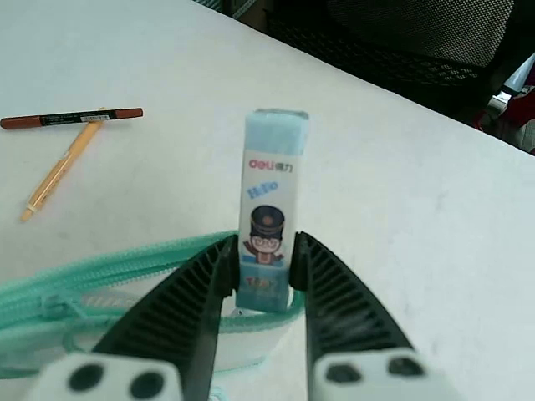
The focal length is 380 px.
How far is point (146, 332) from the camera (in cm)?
9.0
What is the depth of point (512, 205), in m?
0.388
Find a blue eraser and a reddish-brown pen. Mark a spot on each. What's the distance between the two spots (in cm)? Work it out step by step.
Blue eraser: at (272, 201), depth ≈ 13.2 cm
Reddish-brown pen: at (71, 117), depth ≈ 35.6 cm
Difference across the image ≈ 20.6 cm
Depth difference = 35.6 - 13.2 = 22.4 cm
Straight-line distance = √(difference across the image² + depth difference²) = √(20.6² + 22.4²) = 30.4 cm
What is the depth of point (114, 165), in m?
0.354
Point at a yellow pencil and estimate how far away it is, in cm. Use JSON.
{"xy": [63, 167], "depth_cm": 34.2}
